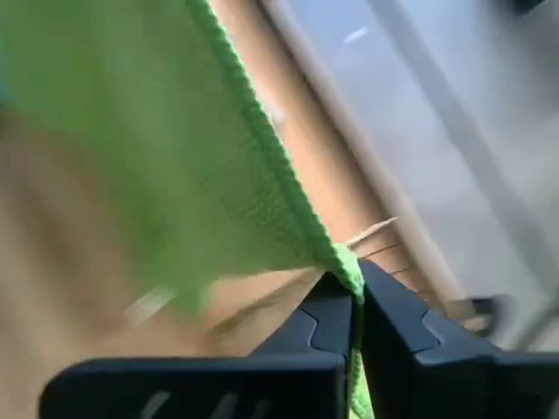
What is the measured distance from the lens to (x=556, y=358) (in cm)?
3.3

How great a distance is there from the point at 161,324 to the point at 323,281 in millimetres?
342

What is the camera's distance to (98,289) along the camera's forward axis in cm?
38.2

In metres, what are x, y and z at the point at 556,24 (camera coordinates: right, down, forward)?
(1.950, -1.312, 2.505)

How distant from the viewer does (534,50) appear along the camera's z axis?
249.2cm

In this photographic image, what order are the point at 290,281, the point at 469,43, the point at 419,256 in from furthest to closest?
the point at 469,43 > the point at 419,256 > the point at 290,281

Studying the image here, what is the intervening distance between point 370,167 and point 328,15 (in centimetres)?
183.6

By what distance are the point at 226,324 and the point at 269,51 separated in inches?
14.12

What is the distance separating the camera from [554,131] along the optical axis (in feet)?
7.722

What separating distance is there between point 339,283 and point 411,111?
2.221 metres

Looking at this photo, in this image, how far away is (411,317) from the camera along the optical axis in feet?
0.224

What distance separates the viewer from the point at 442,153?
2101 millimetres

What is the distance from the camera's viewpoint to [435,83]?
216.7cm

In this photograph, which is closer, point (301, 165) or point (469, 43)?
point (301, 165)

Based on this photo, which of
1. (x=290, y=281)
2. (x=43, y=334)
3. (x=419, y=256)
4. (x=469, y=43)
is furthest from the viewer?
(x=469, y=43)

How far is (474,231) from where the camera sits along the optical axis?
6.591 feet

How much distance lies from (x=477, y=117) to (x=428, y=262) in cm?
198.3

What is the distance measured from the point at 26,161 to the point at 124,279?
0.148 meters

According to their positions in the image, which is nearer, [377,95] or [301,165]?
[301,165]

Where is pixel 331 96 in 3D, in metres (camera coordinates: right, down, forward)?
(0.073, -0.157, 0.529)

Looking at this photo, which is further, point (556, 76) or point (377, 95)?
point (556, 76)

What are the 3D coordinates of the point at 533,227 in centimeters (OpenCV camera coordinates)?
(149.4, 10.8, 210.8)

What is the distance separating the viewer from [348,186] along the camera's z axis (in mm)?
511
